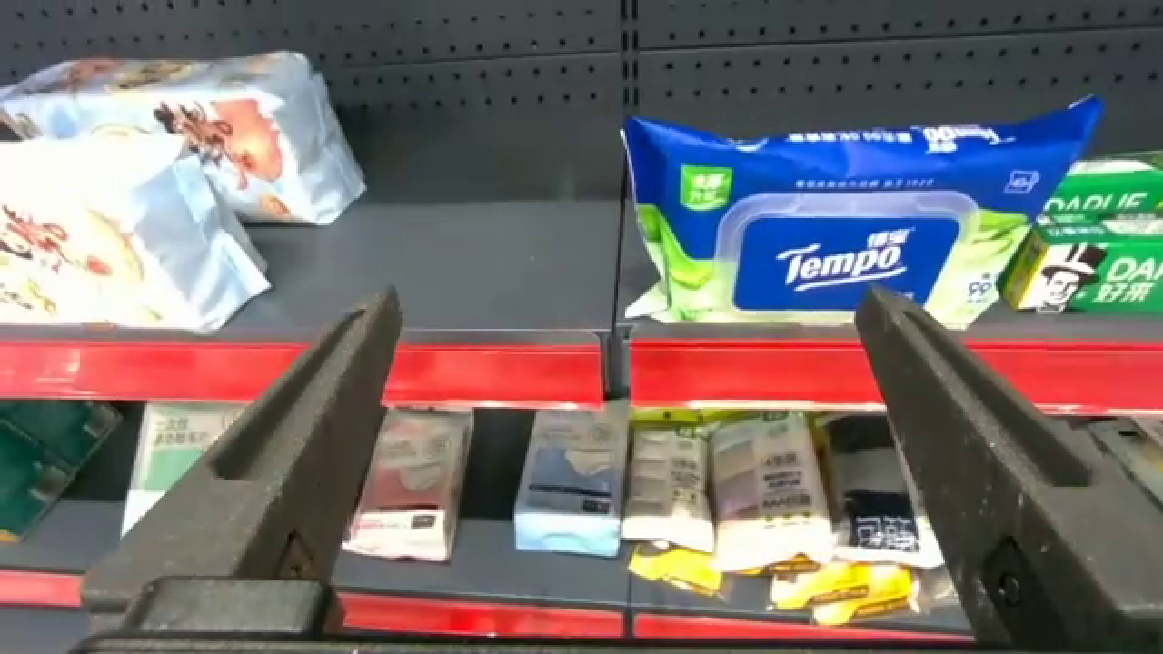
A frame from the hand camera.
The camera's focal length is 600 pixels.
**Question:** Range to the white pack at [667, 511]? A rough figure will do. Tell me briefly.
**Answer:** The camera is 652 millimeters from the white pack at [667, 511].

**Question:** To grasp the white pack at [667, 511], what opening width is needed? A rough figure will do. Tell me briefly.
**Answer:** Maybe 88 millimeters.

